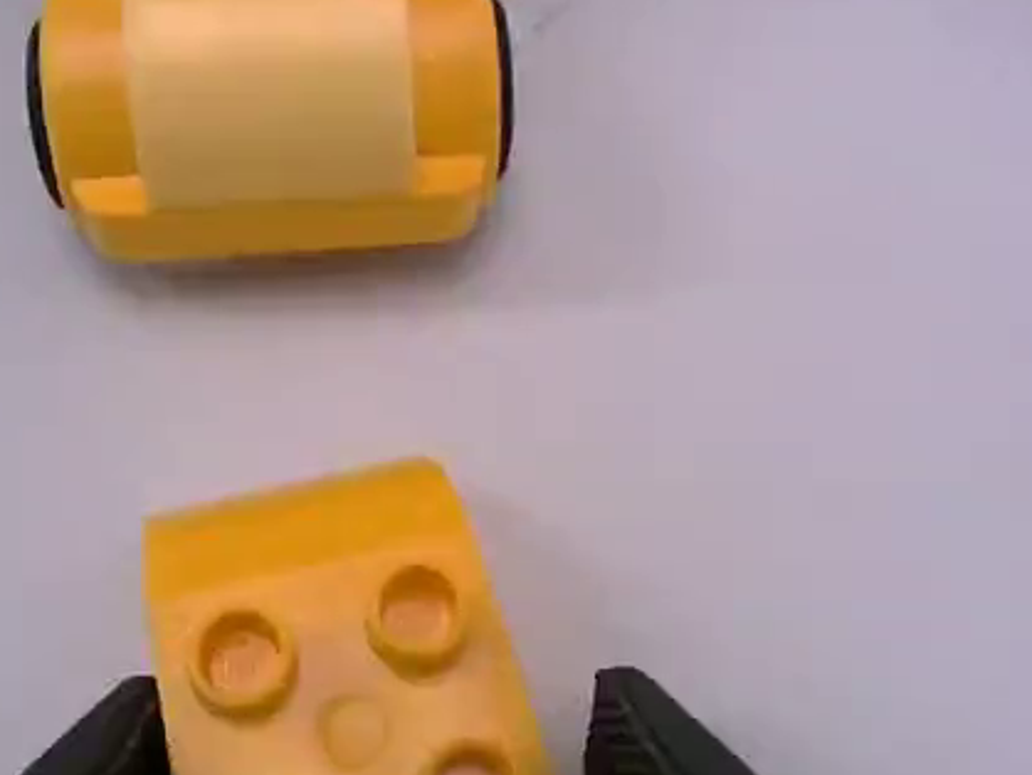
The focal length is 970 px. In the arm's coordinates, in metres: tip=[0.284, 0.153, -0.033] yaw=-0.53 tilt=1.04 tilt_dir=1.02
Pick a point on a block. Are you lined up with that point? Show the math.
Block: at (356, 736)
Going straight down, the gripper lands at: (387, 729)
Gap right in the picture ≈ -0.003 m
Gap up in the picture ≈ -0.003 m
Picture right, in the arm's axes = (cos(yaw), sin(yaw)) = (cos(-0.53), sin(-0.53)) = (0.863, -0.506)
Picture up, in the arm's axes = (-sin(yaw), cos(yaw)) = (0.506, 0.863)
Move = gap right × picture right + gap up × picture up = -0.003 × (0.863, -0.506) + (-0.003) × (0.506, 0.863) = (-0.004, -0.001) m
Target = tip + move = (0.284, 0.153) + (-0.004, -0.001) = (0.280, 0.152) m
Length of the move = √((-0.004)² + (-0.001)²) = 0.004 m
Lined up (within 0.02 m)? 0.004 < 0.02, so yes
